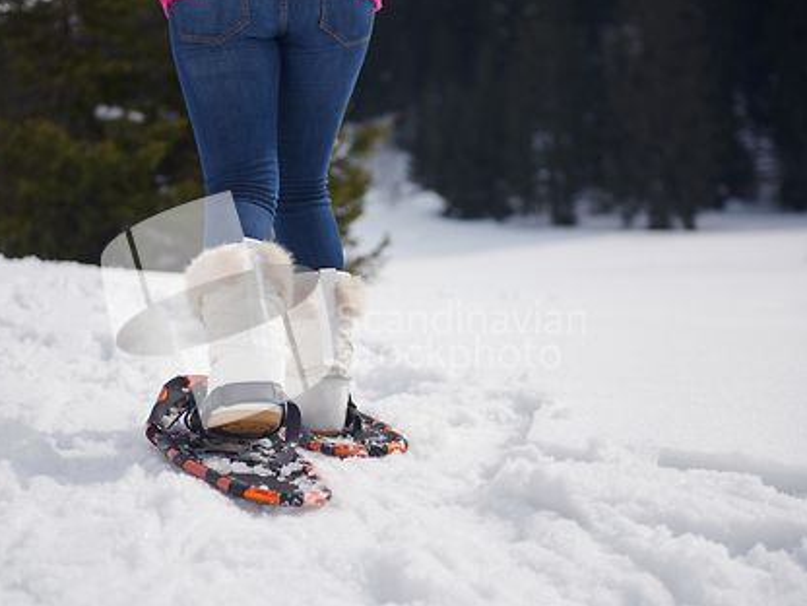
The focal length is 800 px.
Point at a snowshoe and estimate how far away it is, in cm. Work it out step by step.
Pixel: (233, 453)
Edge pixels: (152, 410), (328, 498)
Size in pixels = √((328 - 152)² + (498 - 410)²) = 197 px
True size ≈ 30.7 cm
Depth = focal length × true size / size in pixels = 800 × 30.7 / 197 = 124.7 cm
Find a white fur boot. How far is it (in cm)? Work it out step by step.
Pixel: (243, 333)
Edge pixels: (241, 243), (245, 436)
Size in pixels = √((245 - 241)² + (436 - 243)²) = 193 px
True size ≈ 29.4 cm
Depth = focal length × true size / size in pixels = 800 × 29.4 / 193 = 121.9 cm
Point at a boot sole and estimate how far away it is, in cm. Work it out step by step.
Pixel: (245, 422)
Edge pixels: (208, 422), (280, 422)
Size in pixels = 280 - 208 = 72 px
True size ≈ 11.0 cm
Depth = focal length × true size / size in pixels = 800 × 11.0 / 72 = 122.2 cm
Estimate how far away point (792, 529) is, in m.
1.09
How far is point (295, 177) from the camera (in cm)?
147.4
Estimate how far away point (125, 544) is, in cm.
100.6
